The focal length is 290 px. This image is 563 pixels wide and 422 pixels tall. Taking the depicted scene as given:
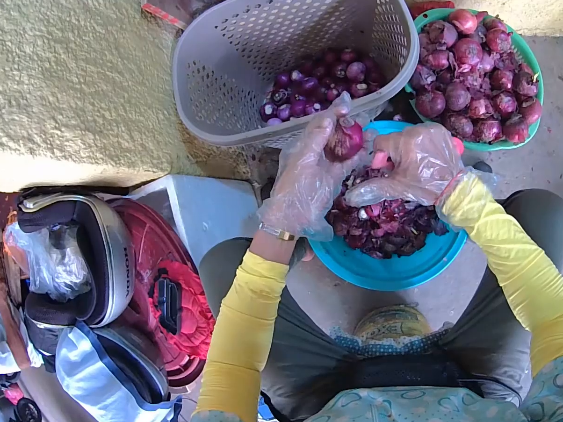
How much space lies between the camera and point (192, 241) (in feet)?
1.78

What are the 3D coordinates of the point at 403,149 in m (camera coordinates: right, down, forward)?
(0.129, -0.066, 0.286)

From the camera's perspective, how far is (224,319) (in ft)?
1.13

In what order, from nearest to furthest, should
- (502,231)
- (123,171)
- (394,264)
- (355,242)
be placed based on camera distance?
(502,231), (123,171), (394,264), (355,242)

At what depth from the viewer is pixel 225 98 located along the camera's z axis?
0.67 m

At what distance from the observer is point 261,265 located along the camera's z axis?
0.34 m

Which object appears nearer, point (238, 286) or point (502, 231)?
point (502, 231)

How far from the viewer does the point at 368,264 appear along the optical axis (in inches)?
27.34

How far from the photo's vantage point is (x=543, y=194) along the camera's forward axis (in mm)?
280

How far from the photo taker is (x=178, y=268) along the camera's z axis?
0.52 meters

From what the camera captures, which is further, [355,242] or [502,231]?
[355,242]

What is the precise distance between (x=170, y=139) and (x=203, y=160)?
0.13m

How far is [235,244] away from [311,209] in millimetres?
175

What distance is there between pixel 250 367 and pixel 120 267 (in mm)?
258

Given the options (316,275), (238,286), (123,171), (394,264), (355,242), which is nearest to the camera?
(238,286)

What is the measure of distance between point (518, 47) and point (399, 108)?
0.40m

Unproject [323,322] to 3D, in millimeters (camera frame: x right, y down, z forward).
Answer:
(122, 351, 854)

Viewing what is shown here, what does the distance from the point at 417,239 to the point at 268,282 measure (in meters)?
0.52

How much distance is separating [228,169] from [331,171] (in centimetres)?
47.9

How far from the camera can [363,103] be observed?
0.40 m

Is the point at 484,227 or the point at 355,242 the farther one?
the point at 355,242

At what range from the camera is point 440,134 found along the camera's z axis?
28.2 centimetres

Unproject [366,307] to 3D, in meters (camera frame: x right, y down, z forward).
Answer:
(0.251, 0.297, 0.822)
